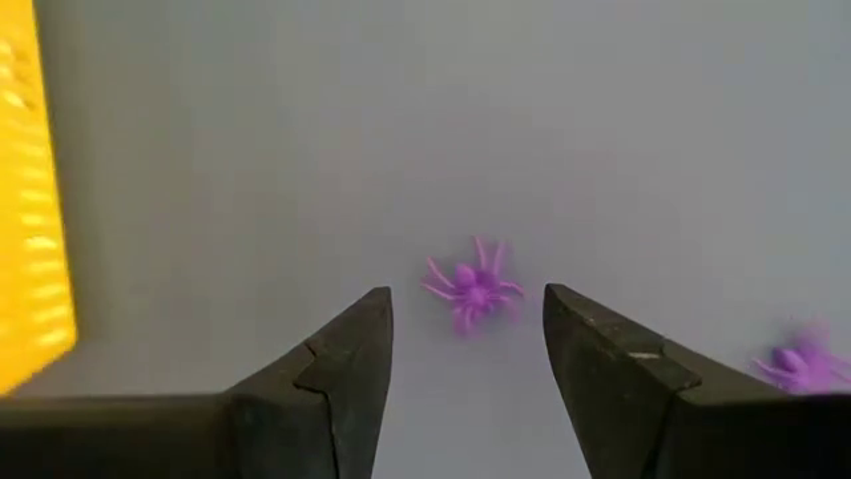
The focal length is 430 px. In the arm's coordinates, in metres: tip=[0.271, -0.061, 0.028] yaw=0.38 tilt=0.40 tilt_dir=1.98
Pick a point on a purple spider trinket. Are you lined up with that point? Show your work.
Purple spider trinket: at (468, 289)
Going straight down, the gripper lands at: (458, 298)
Offset right in the image ≈ 0.003 m
Offset up in the image ≈ 0.003 m
Image right, in the arm's axes = (cos(yaw), sin(yaw)) = (cos(0.38), sin(0.38)) = (0.929, 0.371)
Image up, in the arm's axes = (-sin(yaw), cos(yaw)) = (-0.371, 0.929)
Move = offset right * image right + offset up * image up = 0.003 * (0.929, 0.371) + 0.003 * (-0.371, 0.929) = (0.002, 0.004) m
New position = tip + move = (0.271, -0.061) + (0.002, 0.004) = (0.273, -0.057) m
Length of the move = sqrt(0.002^2 + 0.004^2) = 0.004 m
Lined up (within 0.02 m)? 0.004 < 0.02, so yes
